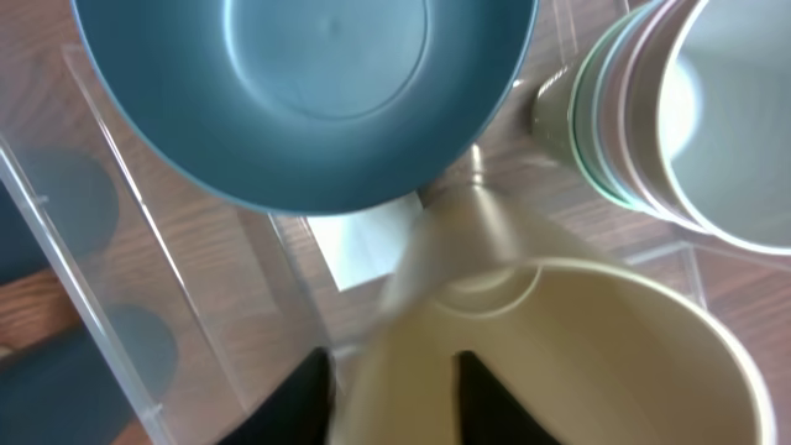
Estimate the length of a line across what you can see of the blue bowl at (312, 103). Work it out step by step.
Real size ≈ 14.8 cm
Opposite edges: (119, 106), (498, 106)
Size in pixels = 498 - 119 = 379 px
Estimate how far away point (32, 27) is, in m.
0.245
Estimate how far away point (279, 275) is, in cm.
27.0
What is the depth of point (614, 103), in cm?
11.9
